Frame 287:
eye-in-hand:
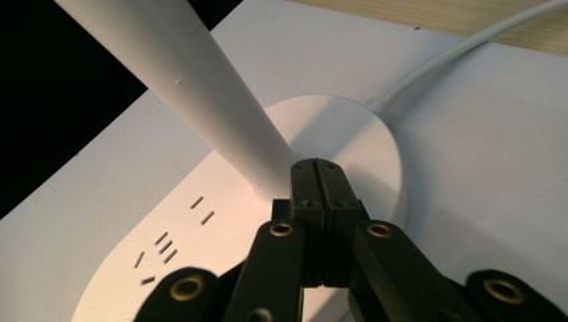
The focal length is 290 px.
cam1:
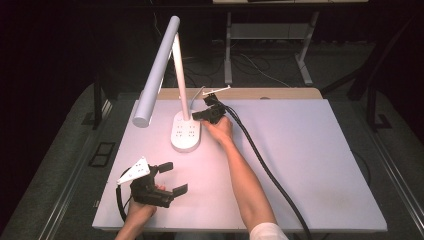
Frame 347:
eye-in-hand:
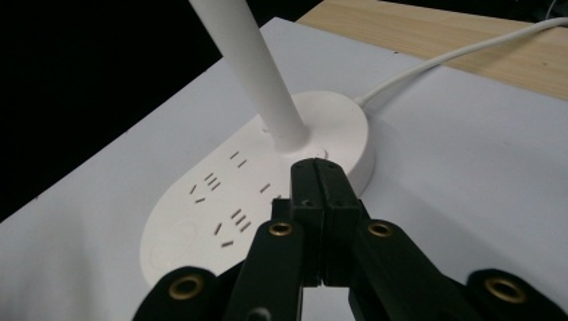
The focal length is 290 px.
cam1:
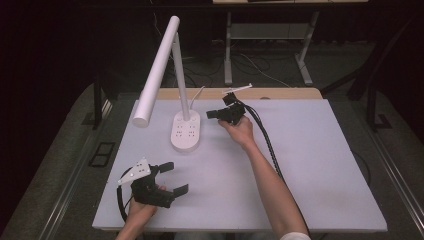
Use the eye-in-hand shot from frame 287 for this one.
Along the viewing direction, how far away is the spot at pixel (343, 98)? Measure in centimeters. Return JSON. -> {"answer_cm": 14.4}
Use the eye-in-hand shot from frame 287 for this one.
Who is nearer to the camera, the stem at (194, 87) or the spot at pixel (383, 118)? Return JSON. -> {"answer": "stem at (194, 87)"}
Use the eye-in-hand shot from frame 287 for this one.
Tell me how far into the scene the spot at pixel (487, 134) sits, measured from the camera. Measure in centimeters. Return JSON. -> {"answer_cm": 13.4}
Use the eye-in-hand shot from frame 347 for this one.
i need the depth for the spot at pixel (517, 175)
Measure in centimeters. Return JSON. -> {"answer_cm": 16.0}
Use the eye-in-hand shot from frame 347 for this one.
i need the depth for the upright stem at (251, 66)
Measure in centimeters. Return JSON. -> {"answer_cm": 14.7}
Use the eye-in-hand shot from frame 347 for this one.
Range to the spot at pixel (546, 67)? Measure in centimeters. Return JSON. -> {"answer_cm": 21.2}
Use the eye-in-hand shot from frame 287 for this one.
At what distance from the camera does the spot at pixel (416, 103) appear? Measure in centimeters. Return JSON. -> {"answer_cm": 16.0}
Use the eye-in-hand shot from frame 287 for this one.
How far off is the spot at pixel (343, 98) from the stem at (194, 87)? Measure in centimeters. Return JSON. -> {"answer_cm": 8.6}
